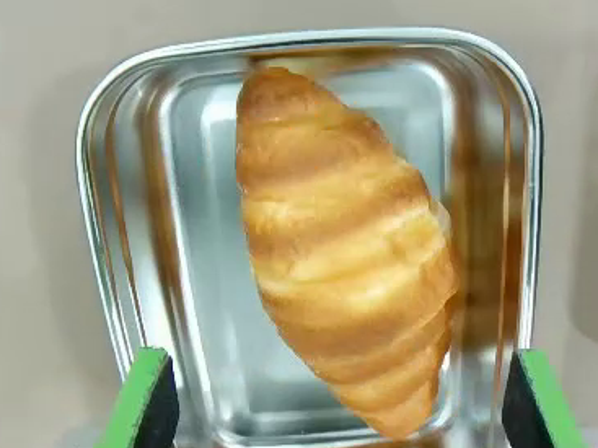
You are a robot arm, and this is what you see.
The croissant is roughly 63 mm across.
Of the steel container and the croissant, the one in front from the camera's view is the steel container.
